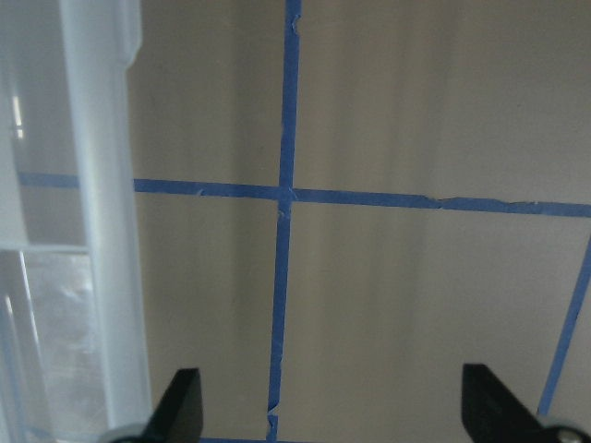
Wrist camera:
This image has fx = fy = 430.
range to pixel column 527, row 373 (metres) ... 0.369
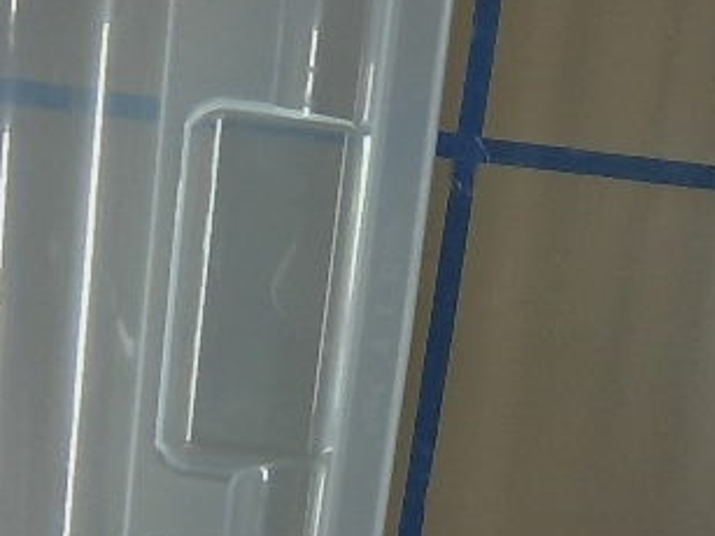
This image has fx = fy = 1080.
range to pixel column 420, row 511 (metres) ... 0.471
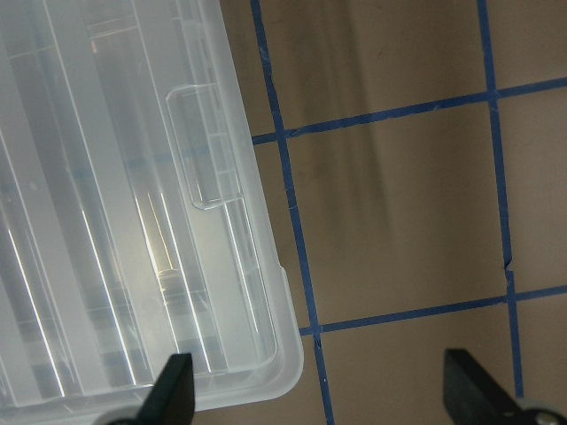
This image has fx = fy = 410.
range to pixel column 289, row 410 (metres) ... 0.522
